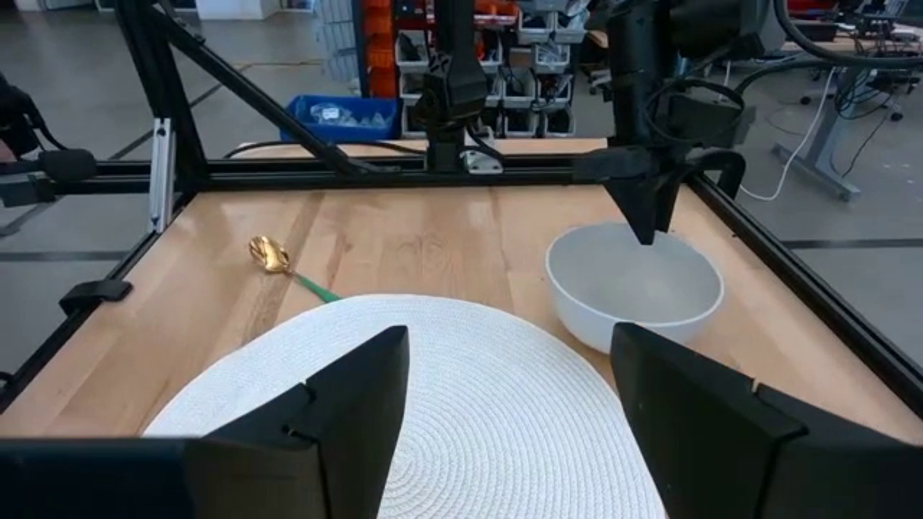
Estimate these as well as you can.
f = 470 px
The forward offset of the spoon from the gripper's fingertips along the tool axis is 374 mm.
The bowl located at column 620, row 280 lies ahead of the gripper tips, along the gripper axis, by 329 mm.
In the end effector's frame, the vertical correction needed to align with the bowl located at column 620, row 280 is 123 mm down.
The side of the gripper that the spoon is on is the left.
